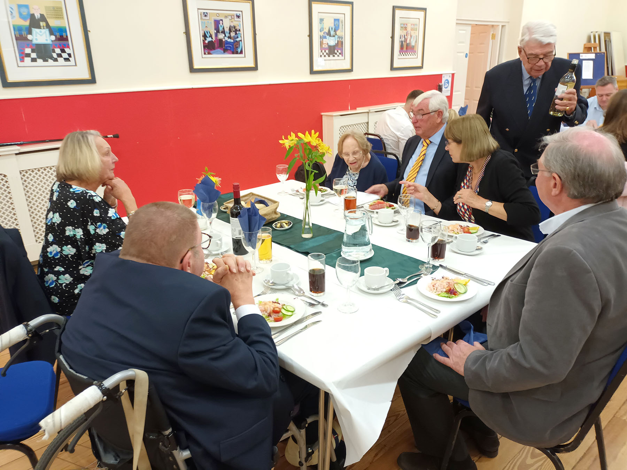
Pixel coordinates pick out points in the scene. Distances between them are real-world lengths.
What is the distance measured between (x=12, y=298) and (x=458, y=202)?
2.13 m

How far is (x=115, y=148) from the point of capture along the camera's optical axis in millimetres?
4016

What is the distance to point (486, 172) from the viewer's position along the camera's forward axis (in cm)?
235

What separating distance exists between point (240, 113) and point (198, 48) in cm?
77

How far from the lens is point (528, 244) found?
209cm

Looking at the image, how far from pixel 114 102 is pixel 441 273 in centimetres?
344

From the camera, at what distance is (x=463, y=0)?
283 inches

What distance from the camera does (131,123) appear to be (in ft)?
13.3

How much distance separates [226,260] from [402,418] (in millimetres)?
1242

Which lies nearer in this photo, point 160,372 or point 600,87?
point 160,372

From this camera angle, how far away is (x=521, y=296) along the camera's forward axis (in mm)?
1319

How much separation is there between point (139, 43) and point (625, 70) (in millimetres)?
11118

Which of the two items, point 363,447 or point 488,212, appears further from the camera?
point 488,212

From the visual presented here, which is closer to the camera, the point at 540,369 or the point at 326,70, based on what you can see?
the point at 540,369

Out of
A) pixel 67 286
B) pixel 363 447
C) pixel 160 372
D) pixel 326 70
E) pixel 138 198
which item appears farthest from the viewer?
pixel 326 70

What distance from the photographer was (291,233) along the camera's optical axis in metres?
2.33

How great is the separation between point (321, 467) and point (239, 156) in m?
3.91

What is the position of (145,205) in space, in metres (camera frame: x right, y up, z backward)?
(-0.50, 0.09, -1.29)

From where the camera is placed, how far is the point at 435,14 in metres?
6.54

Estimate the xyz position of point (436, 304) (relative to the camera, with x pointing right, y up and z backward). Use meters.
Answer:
(0.45, -0.25, -1.59)

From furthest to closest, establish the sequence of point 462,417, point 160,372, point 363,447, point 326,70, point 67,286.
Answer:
point 326,70 > point 67,286 > point 462,417 > point 363,447 > point 160,372

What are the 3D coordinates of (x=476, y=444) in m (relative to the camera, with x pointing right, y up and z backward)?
(0.72, -0.93, -1.91)

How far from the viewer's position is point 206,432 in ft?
3.79
